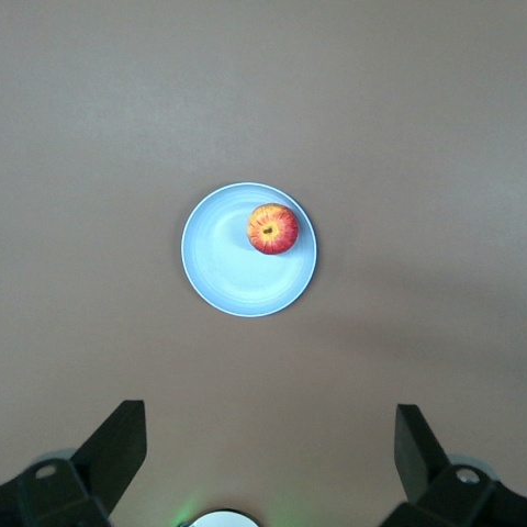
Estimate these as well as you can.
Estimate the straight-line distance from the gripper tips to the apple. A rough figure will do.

about 0.44m

